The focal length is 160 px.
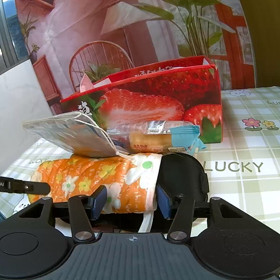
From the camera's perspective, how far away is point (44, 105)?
1.117 m

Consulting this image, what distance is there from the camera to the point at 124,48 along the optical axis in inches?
25.19

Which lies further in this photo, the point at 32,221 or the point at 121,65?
the point at 121,65

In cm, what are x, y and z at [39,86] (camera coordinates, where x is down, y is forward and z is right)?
(-45.0, 106.1, -80.7)

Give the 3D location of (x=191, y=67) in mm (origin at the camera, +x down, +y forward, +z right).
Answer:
(-103, 204, 75)

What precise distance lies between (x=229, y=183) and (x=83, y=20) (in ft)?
2.885

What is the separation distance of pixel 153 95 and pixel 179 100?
4.2 centimetres

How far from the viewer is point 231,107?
0.360m

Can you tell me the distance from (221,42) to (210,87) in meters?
0.449

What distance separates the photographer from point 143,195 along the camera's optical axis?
0.426 feet

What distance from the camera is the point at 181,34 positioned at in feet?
1.695

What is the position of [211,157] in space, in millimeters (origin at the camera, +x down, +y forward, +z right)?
(26, 233, 112)

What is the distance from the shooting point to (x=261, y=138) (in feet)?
0.748

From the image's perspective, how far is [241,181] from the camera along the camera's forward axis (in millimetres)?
174

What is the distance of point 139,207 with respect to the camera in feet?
0.422

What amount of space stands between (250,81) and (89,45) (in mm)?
756

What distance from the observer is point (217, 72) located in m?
0.195

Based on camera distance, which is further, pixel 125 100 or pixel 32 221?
pixel 125 100

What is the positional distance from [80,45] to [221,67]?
68.0 cm

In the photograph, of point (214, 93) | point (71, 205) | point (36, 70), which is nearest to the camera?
point (71, 205)

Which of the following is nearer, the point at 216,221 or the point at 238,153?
the point at 216,221

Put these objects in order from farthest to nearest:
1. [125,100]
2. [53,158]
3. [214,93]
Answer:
[53,158] → [125,100] → [214,93]

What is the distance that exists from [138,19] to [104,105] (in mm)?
516
